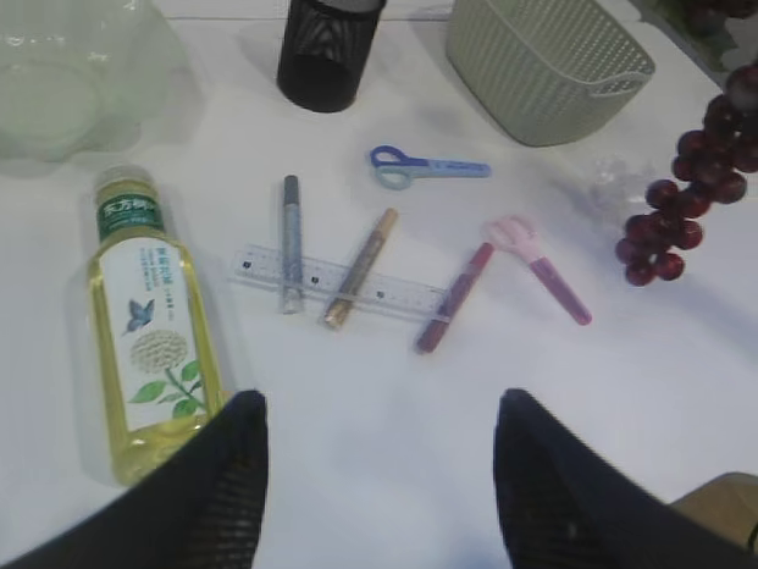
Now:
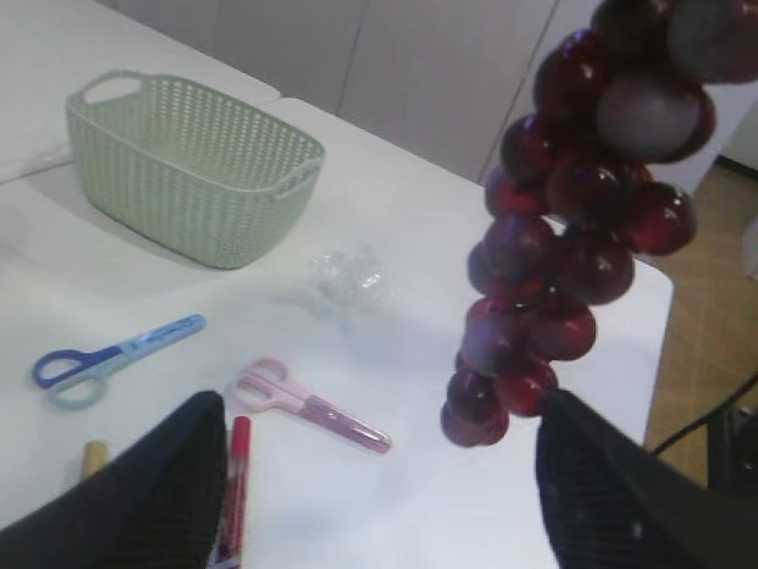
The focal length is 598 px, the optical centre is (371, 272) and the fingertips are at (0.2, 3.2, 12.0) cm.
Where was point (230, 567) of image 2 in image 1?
[443, 321]
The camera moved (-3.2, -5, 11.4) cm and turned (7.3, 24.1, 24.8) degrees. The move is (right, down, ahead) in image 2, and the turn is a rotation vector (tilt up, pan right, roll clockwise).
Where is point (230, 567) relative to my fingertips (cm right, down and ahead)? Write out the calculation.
In image 1: (443, 321)
Lens distortion: small
Corrected for the turn = (443, 321) rotated by (-7.3, -24.1, -24.8) degrees = (225, 420)
Shift in y = 420 − 567 = -147 px
Pixels from centre = 420 − 272 = 148 px
Depth = (focal length × move down − pixels from centre × move ahead) ÷ shift = (598 × (-5) − 148 × 11.4) ÷ (-147) = (-2990 − 1687.2) ÷ (-147) = -4677.2 ÷ (-147) = 31.8 cm
Right of the camera ≈ -7.4 cm
Down from the camera ≈ 15.5 cm
From the fingertips = (right, down, depth) − fingertips = (-7.4, 15.5, 31.8) − (0.2, 3.2, 12.0) = (-7.6, 12.3, 19.8) cm
If I closed now, would that point be between the fingertips? no
